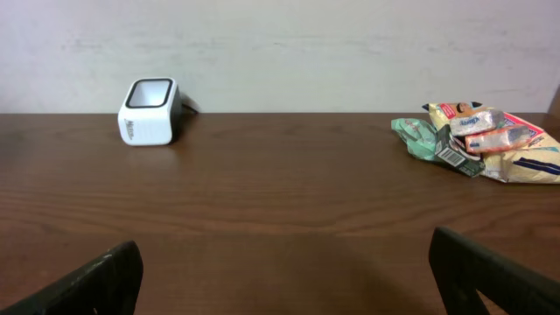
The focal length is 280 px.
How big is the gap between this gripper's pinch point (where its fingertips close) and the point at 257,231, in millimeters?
240

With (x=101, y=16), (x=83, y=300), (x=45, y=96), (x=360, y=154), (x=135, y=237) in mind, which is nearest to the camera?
(x=83, y=300)

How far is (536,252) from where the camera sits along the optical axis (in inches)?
11.65

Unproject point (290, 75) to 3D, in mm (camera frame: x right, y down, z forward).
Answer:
(26, -166, 584)

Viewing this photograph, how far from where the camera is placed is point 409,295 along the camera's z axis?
0.847 ft

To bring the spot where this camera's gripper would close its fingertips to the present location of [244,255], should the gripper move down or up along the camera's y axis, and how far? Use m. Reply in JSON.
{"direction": "down", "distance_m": 0.071}

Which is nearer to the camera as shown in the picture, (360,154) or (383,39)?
(360,154)

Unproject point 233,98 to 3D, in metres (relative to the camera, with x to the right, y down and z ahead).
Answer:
(-0.096, -0.124, 0.613)

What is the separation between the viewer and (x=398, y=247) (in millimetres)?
305

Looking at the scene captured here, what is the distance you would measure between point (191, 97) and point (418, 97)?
0.489m

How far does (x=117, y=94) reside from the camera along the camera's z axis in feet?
2.011

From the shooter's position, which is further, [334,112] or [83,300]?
[334,112]

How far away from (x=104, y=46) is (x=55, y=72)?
0.131m

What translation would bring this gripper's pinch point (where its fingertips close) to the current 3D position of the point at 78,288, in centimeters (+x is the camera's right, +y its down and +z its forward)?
(-4.4, -0.5, -3.2)

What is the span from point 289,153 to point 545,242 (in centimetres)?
33.6

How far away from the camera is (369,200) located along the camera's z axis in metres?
0.370

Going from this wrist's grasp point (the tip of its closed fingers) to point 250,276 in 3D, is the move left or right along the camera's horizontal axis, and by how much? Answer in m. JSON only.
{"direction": "left", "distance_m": 0.026}

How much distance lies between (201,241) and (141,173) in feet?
0.599

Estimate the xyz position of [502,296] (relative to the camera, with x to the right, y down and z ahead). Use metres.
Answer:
(0.051, 0.032, 0.064)

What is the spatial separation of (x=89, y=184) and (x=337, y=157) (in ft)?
1.243

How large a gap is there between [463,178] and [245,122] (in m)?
0.390

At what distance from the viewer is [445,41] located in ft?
1.801

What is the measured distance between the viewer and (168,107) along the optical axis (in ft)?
1.606

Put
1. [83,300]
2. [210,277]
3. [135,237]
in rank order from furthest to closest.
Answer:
1. [135,237]
2. [210,277]
3. [83,300]

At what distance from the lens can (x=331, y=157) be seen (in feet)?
1.521

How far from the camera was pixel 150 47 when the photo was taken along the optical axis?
562 millimetres

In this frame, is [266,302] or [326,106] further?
[326,106]
